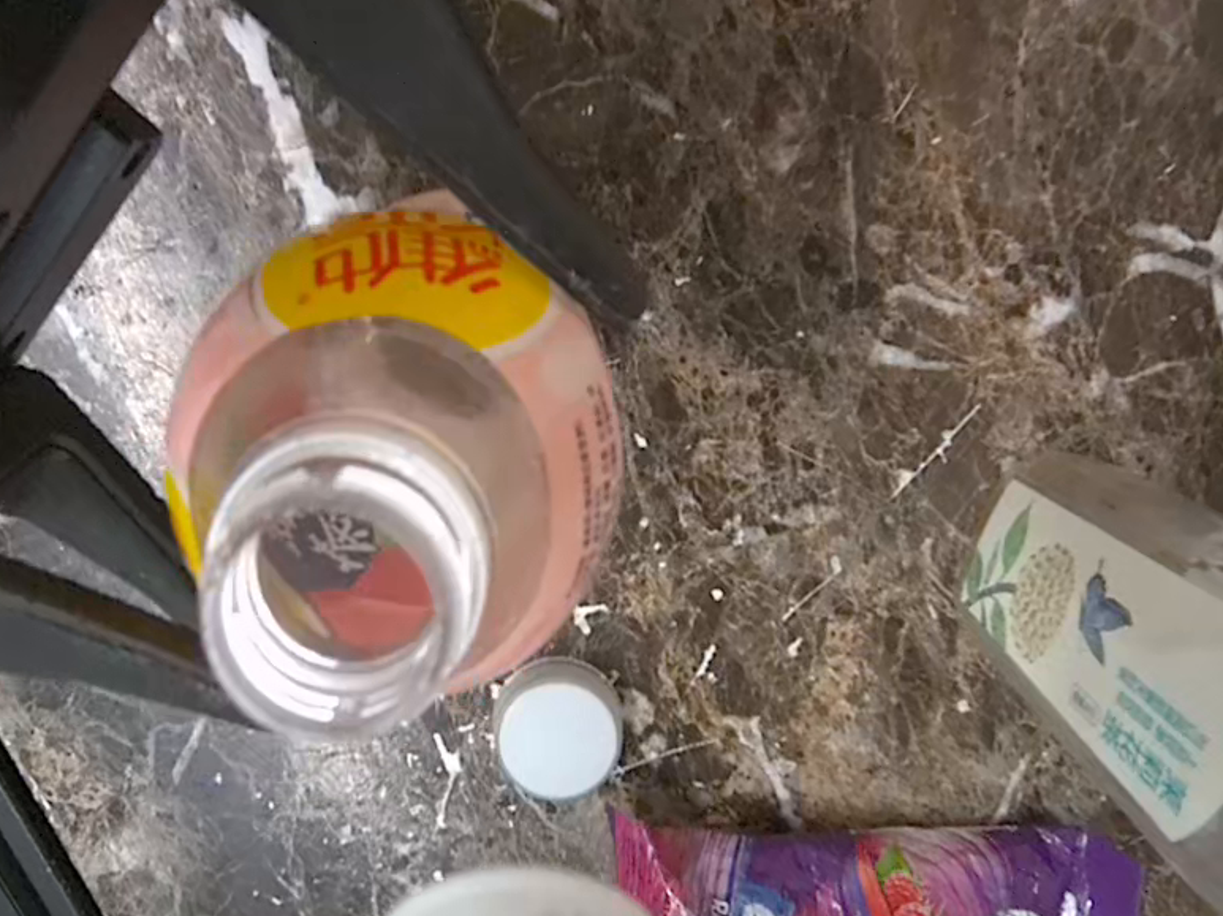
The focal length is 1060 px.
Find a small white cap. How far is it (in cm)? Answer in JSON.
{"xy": [560, 706], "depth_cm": 32.4}
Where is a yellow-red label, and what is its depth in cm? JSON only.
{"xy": [402, 264], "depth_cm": 13.9}
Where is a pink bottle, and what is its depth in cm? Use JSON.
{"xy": [391, 429], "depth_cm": 12.5}
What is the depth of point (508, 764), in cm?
32.9
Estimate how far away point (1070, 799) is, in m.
0.342
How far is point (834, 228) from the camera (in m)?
0.299
